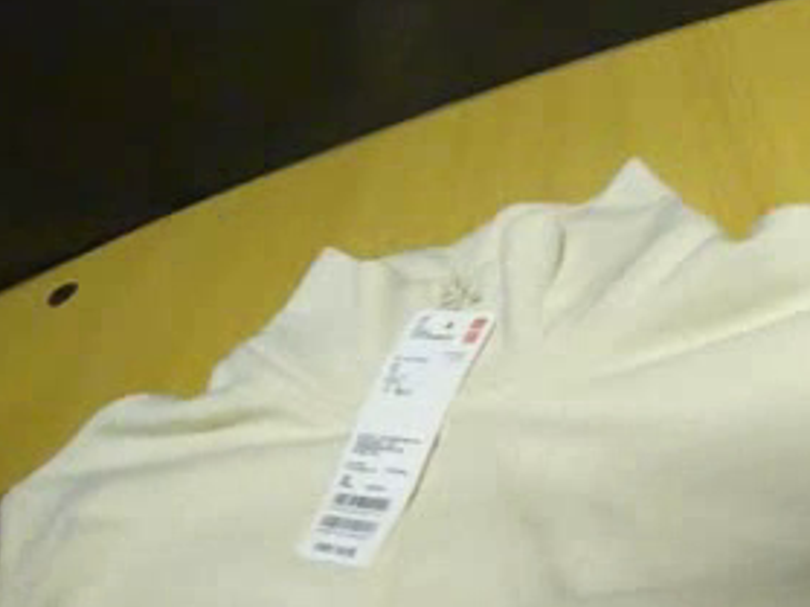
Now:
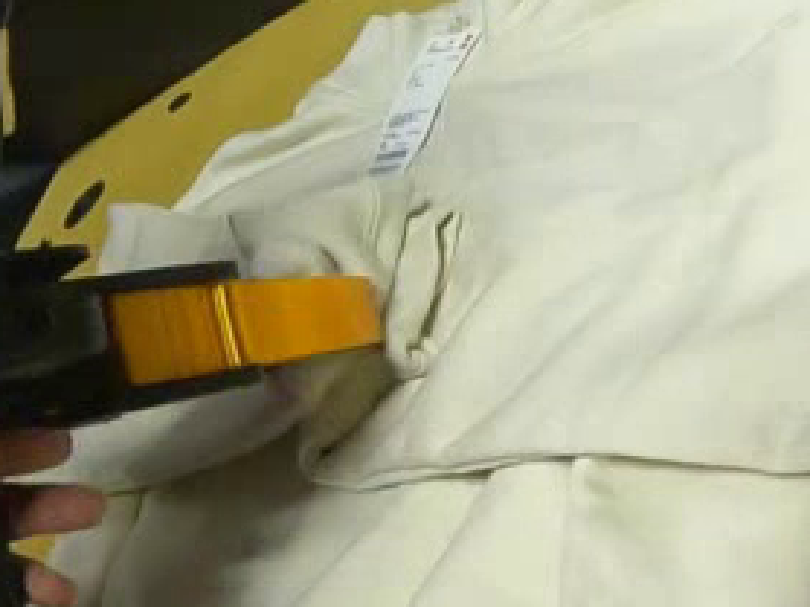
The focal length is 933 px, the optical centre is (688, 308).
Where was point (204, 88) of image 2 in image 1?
[93, 286]
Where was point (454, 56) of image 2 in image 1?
[457, 353]
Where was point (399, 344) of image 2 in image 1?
out of view
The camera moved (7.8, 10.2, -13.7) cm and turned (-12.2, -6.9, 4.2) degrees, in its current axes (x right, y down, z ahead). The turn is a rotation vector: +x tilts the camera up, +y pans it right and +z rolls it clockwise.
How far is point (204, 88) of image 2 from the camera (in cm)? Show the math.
In image 1: (93, 286)
Lens distortion: too large to triangulate
Depth ≈ 65.4 cm
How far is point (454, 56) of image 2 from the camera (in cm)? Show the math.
In image 1: (457, 353)
Lens distortion: too large to triangulate
Depth ≈ 46.9 cm
